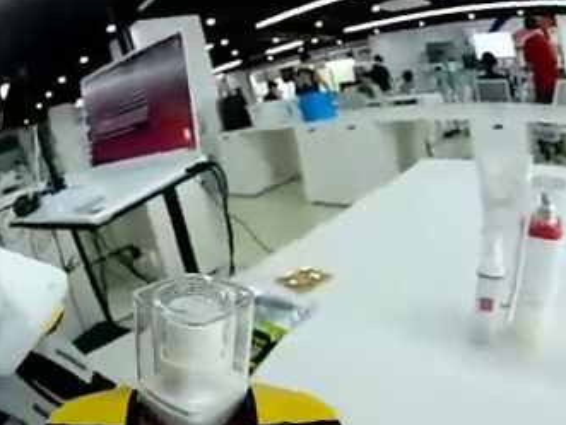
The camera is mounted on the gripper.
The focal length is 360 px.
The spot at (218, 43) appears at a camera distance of five hundred one centimetres.
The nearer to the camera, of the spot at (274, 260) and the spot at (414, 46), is the spot at (274, 260).
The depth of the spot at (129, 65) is sixty-four centimetres.
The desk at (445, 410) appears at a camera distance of twenty-six centimetres.
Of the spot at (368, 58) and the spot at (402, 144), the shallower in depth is the spot at (402, 144).
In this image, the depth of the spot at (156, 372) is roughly nine centimetres.
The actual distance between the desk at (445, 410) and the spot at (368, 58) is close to five hundred eighty-six centimetres.
